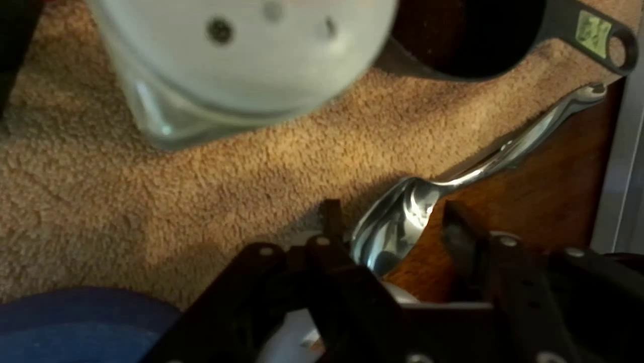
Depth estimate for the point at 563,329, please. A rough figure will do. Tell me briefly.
77 mm, roughly.

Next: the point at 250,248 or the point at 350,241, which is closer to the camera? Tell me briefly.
The point at 250,248 is the nearer one.

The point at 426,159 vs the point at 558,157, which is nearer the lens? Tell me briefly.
Should be the point at 426,159.

